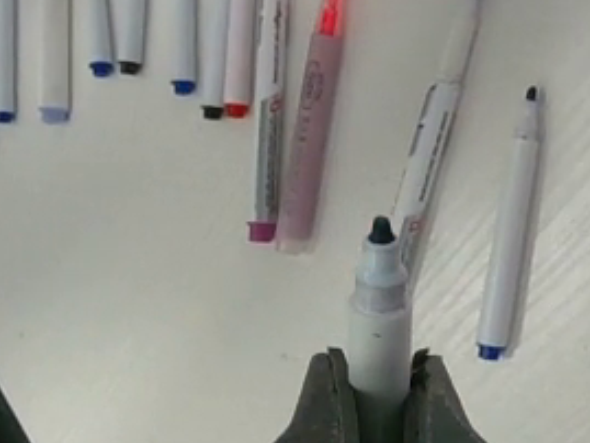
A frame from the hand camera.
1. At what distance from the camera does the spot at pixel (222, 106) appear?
0.346 m.
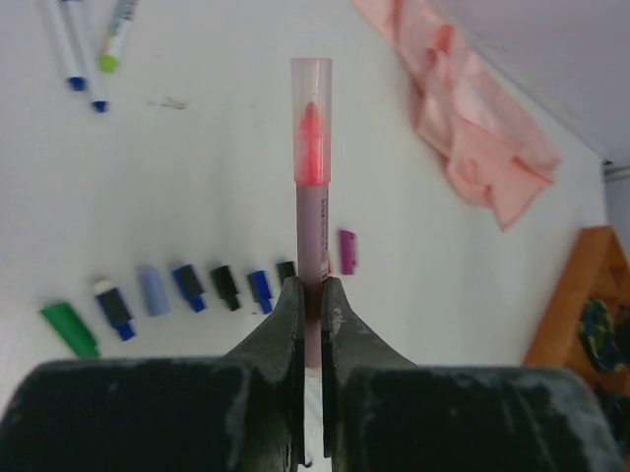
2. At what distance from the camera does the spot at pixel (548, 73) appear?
0.589 m.
